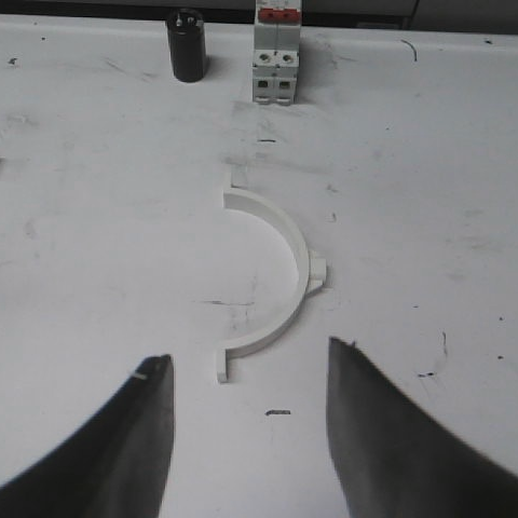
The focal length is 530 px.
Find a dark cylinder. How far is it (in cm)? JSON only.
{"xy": [183, 22], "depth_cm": 42.4}
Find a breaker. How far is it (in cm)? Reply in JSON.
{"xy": [276, 76], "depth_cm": 42.6}
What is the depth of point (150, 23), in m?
0.499
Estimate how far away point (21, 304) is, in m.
0.364
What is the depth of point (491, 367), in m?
0.345
